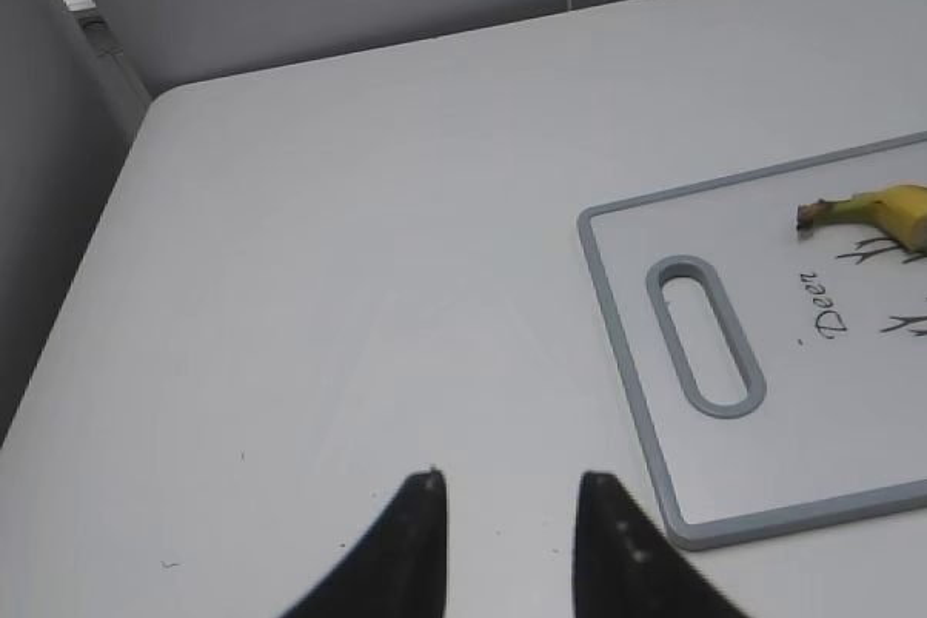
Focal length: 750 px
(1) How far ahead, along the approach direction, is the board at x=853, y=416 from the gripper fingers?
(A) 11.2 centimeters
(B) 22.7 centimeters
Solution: (B) 22.7 centimeters
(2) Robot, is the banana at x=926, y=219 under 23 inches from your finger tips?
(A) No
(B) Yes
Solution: (B) Yes
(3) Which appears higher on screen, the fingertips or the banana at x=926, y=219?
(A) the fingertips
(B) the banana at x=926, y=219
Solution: (B) the banana at x=926, y=219
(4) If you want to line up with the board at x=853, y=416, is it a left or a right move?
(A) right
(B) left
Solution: (A) right
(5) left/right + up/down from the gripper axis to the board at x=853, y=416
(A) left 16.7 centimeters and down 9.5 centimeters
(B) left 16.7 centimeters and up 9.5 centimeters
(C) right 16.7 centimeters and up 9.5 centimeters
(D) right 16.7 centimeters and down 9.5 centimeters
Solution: (D) right 16.7 centimeters and down 9.5 centimeters
